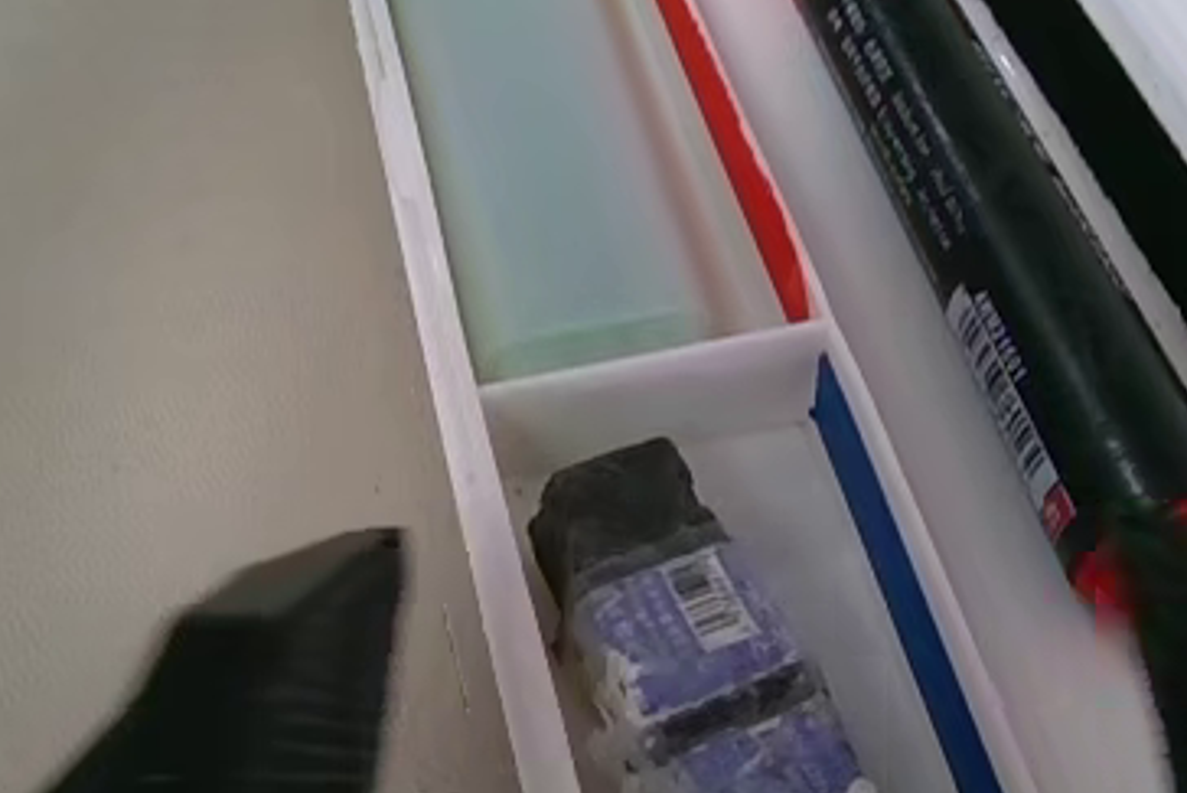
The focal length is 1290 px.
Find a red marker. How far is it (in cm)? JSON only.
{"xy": [989, 269], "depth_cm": 13.6}
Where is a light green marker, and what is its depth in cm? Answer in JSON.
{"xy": [513, 76], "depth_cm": 15.5}
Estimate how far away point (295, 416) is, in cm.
14.7
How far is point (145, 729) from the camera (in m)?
0.07
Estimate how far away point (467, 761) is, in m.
0.12
